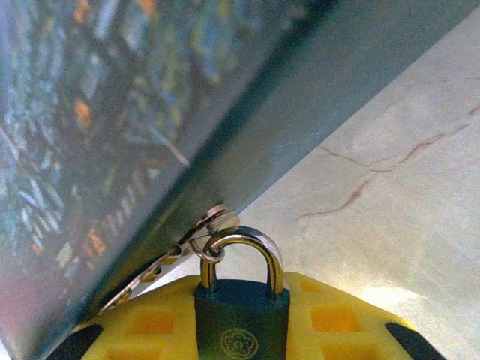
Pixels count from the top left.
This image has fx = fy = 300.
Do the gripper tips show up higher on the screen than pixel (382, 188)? No.
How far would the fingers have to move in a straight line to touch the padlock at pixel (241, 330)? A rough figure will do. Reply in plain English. Distance from the fingertips to the padlock at pixel (241, 330): 0.02 metres.
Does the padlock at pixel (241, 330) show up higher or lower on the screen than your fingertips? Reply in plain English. The padlock at pixel (241, 330) is lower in the image.
